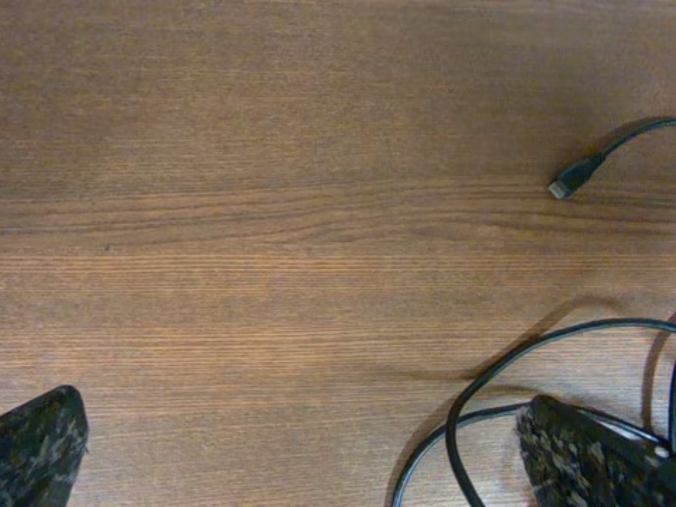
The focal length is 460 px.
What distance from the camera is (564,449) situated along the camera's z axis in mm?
85

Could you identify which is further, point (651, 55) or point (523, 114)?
point (651, 55)

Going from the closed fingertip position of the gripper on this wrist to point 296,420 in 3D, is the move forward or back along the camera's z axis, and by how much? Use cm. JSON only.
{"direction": "forward", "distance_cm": 18.2}

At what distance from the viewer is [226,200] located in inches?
11.49

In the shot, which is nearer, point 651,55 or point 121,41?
point 121,41

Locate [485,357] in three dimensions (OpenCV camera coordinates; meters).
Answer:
(0.094, 0.067, 0.300)

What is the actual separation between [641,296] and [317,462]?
0.245 m

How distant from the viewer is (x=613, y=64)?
13.74 inches

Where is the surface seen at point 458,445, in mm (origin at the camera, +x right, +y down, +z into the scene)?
(75, 120, 288)

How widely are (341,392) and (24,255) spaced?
8.35 inches

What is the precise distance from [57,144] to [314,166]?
0.166 m

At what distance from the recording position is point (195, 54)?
1.000ft

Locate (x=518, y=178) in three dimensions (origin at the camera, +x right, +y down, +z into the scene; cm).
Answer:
(12.5, -5.2, 32.3)

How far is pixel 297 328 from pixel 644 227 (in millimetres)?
253

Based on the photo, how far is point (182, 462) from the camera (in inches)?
10.38

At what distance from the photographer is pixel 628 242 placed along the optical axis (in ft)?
1.072

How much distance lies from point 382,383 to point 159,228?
17.0 cm

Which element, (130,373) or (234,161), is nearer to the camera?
(130,373)

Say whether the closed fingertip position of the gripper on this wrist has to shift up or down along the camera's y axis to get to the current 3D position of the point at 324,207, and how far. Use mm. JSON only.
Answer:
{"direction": "up", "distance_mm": 64}

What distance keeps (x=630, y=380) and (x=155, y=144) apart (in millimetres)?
349

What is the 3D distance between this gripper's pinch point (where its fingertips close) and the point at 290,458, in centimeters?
20.0

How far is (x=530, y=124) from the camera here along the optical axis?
331 mm

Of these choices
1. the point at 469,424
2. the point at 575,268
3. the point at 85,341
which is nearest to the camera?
the point at 85,341

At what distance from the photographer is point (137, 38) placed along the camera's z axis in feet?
0.988

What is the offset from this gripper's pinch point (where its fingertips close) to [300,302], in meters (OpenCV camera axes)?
(-0.018, -0.003, 0.193)

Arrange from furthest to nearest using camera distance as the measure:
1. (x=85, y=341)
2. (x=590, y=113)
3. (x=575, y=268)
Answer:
(x=590, y=113), (x=575, y=268), (x=85, y=341)

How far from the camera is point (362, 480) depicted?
277mm
